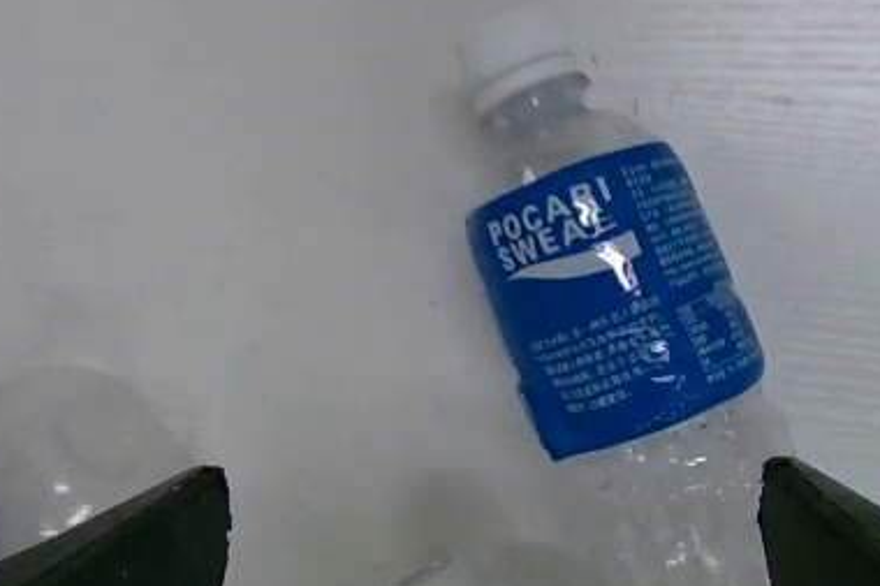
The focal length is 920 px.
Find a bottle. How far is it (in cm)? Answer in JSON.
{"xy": [626, 327], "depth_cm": 22.7}
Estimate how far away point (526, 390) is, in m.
0.25
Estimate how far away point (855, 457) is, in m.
0.28
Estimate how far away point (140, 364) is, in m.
0.32
